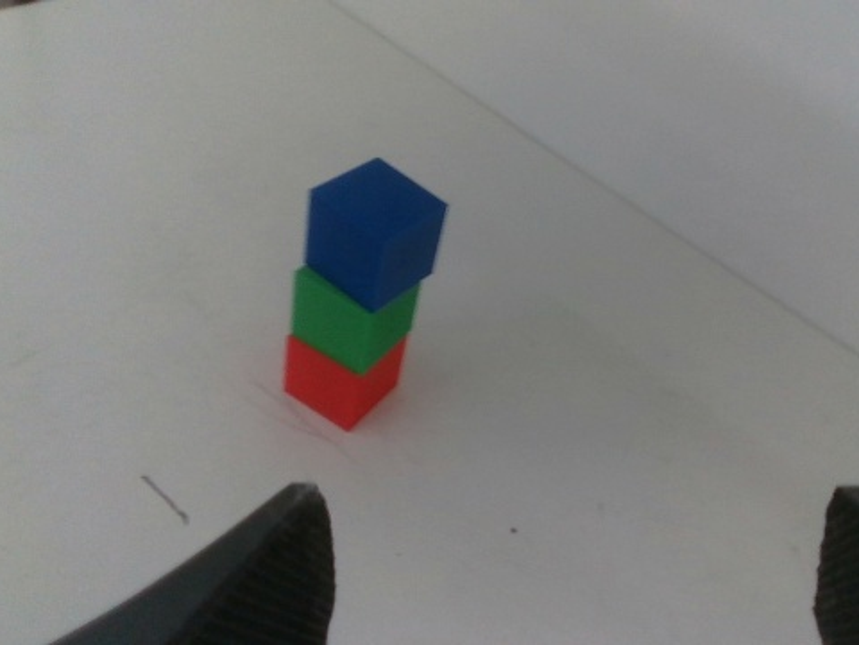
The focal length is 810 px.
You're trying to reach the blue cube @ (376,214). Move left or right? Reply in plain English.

In the photo, the blue cube @ (376,214) is found to the left of the gripper.

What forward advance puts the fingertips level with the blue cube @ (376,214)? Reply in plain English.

Measured along the approach axis, the fingertips are short of the blue cube @ (376,214) by 29.5 centimetres.

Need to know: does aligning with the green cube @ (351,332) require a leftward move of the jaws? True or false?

true

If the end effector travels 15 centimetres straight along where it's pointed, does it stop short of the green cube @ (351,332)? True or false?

true

